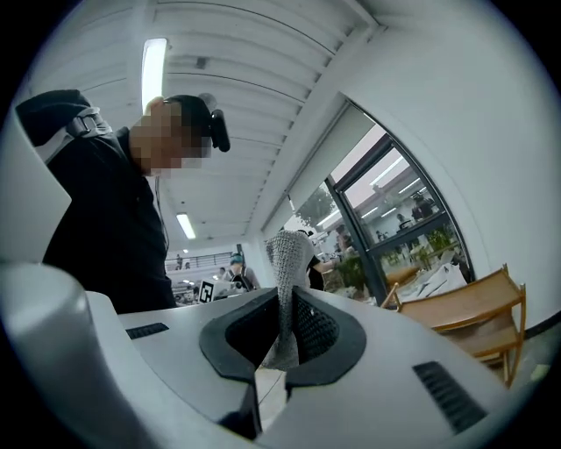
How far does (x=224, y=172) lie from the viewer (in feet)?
6.535

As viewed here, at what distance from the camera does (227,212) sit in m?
2.948

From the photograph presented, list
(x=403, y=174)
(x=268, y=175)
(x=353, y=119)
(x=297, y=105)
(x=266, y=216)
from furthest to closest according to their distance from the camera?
(x=266, y=216) → (x=268, y=175) → (x=297, y=105) → (x=353, y=119) → (x=403, y=174)

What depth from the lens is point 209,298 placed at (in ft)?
0.839

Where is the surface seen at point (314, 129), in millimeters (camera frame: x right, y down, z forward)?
(346, -1138, 1398)

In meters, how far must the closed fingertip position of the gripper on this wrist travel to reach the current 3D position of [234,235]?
4.110

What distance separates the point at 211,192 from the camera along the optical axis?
2.263 meters

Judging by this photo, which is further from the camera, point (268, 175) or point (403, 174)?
point (268, 175)

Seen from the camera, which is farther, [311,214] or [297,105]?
[311,214]

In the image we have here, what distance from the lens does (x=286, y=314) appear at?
0.091m

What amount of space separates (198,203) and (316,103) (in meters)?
2.583

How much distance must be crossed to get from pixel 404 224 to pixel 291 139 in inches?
66.84

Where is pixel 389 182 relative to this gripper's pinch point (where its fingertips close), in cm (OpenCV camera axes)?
(99.3, -43.7, 93.9)

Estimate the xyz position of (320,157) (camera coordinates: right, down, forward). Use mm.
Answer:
(459, -871, 1624)

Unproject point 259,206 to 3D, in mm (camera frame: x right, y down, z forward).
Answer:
(-580, -377, 2950)

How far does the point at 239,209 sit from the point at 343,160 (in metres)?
2.408

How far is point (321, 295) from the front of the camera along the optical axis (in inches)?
3.30

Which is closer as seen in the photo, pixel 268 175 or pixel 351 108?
pixel 351 108

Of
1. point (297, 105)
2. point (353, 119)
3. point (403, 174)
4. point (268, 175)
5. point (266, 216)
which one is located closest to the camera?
point (403, 174)

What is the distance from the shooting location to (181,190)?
1946mm

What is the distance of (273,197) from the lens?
2533 millimetres

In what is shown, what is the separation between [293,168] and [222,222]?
7.566 feet

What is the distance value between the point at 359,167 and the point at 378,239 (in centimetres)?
77.1

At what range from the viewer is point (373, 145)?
42.08 inches

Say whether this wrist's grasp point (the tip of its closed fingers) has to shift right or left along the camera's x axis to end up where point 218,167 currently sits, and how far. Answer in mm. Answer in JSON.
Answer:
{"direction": "left", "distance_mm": 1045}

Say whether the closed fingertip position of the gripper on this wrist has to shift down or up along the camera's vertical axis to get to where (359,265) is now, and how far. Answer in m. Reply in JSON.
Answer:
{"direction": "down", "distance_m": 0.459}

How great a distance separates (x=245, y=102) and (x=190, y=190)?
1.709m
